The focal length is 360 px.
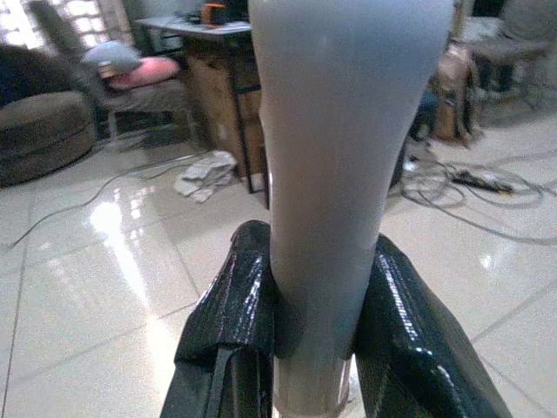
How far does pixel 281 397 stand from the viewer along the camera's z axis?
3.60 inches

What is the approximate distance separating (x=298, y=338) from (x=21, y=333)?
1.259 metres

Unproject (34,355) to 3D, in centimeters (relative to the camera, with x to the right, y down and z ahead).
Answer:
(-66.8, 39.0, 96.3)

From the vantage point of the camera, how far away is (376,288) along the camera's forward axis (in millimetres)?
70

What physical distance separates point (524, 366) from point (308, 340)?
1024 mm

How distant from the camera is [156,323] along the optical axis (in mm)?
1019

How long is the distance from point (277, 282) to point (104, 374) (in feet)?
3.378

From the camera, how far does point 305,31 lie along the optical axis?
64 millimetres

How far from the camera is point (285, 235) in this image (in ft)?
0.198

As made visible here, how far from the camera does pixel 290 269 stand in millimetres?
64

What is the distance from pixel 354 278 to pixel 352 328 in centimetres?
1.5

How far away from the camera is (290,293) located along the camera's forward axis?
67 millimetres

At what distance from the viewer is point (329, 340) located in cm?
7.3

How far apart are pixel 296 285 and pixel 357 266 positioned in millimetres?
11

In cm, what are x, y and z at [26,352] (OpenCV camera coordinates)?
(-69.8, 38.5, 97.5)

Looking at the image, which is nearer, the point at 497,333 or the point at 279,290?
the point at 279,290

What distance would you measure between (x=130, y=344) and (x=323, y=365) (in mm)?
1037

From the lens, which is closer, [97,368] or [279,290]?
[279,290]

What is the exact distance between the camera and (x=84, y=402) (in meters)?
0.850

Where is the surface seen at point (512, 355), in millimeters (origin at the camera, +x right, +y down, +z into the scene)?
(564, 352, 869)
